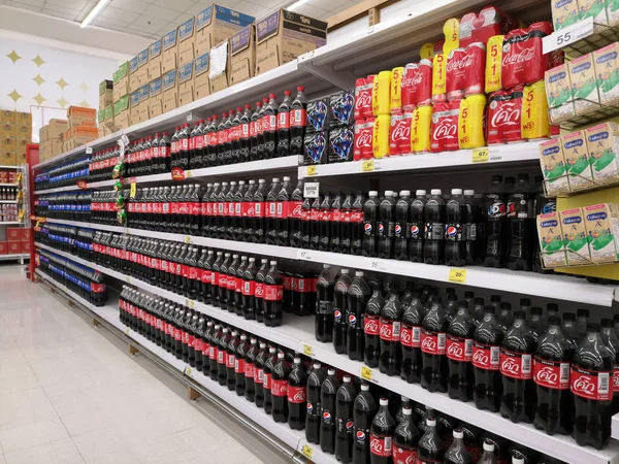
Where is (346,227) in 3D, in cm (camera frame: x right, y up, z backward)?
(18, 2, -213)

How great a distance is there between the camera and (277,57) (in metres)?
2.64

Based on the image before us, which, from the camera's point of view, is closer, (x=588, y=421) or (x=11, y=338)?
(x=588, y=421)

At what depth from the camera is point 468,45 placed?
1.57m

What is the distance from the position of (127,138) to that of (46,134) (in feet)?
14.2

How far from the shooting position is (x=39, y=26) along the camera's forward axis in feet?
30.5

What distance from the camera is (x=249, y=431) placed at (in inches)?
110

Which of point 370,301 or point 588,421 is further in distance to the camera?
point 370,301

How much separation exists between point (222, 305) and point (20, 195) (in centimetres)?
720

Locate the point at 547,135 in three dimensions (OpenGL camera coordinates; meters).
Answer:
(0.74, 0.30, -1.38)

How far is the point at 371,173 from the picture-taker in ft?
7.97

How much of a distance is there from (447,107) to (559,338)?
866 millimetres

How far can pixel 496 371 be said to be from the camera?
152cm

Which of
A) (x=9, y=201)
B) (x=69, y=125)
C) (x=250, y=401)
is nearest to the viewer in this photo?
(x=250, y=401)

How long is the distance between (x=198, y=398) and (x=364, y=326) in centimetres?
186

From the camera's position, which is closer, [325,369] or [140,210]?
[325,369]

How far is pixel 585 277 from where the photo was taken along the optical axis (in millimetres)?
1327

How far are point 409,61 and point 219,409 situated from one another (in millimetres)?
2541

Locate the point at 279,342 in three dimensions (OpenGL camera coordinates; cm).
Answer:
(-17, -61, -243)

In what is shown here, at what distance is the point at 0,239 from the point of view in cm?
1037

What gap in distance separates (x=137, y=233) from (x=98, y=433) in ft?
5.96

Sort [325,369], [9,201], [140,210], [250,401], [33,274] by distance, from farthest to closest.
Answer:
1. [9,201]
2. [33,274]
3. [140,210]
4. [250,401]
5. [325,369]

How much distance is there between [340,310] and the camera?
2.12 m
